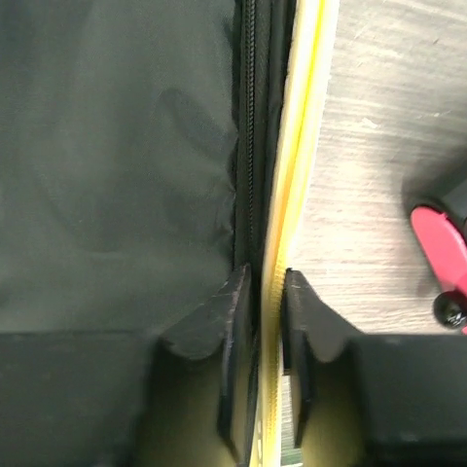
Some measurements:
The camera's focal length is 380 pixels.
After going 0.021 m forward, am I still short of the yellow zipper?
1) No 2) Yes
2)
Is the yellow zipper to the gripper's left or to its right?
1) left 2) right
2)
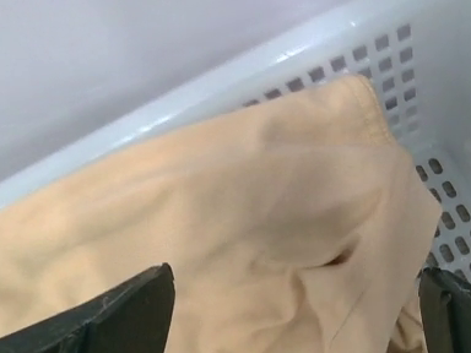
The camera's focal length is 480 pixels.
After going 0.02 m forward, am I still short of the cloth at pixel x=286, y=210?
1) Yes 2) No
1)
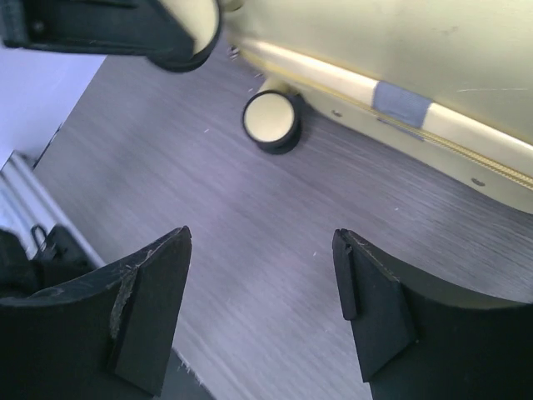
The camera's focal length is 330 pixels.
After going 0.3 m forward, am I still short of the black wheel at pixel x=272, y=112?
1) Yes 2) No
2)
